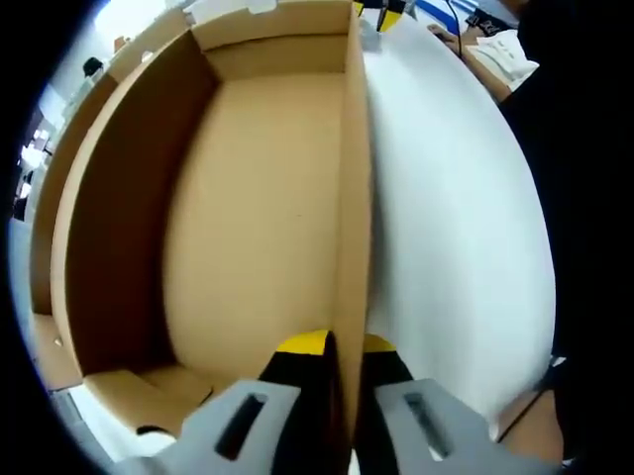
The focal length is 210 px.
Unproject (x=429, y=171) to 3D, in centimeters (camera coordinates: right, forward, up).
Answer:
(7.9, 14.9, 5.6)

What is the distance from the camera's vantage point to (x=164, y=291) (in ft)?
0.40

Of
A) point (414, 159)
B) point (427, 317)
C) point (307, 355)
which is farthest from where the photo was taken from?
point (414, 159)

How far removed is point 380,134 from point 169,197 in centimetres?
18.8

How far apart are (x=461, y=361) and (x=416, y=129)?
7.95 inches

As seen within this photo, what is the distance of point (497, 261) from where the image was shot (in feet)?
0.45

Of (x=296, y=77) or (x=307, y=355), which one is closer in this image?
(x=307, y=355)

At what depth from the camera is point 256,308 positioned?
12.5 cm

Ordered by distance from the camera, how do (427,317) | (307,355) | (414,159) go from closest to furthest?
(307,355) < (427,317) < (414,159)

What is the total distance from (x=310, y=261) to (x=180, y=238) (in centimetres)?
10.4

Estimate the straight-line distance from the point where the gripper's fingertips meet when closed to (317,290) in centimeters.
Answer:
2.0

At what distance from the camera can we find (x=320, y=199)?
0.456 ft

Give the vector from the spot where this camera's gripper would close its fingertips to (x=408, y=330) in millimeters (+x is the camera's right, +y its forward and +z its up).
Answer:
(56, 3, -11)

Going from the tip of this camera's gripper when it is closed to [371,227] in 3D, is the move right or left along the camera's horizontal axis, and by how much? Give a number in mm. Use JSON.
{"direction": "right", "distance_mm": 30}

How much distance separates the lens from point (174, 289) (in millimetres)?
124

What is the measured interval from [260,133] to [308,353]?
161 mm

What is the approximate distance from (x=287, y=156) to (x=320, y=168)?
2.7 centimetres

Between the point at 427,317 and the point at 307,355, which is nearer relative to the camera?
the point at 307,355

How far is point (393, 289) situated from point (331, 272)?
4.3 cm

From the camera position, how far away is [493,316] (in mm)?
129

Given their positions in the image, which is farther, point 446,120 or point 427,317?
point 446,120

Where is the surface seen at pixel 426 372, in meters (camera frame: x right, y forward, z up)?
(0.071, 0.121, -0.099)

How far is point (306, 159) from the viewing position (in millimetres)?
143

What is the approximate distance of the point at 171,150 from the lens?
5.34 inches

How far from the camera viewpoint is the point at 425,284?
133 millimetres

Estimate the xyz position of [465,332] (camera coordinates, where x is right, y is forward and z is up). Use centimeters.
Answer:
(10.4, 12.7, -7.2)

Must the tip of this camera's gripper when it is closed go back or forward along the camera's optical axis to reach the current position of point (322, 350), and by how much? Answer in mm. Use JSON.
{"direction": "back", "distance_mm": 38}
